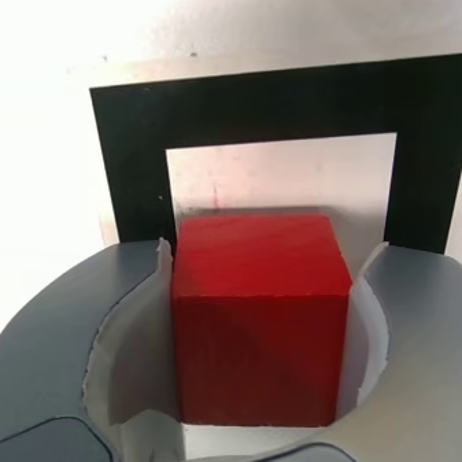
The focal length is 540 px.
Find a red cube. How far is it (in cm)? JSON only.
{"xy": [259, 295], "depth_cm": 11.6}
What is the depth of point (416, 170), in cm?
14.5
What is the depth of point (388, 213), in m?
0.15
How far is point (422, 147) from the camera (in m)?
0.14
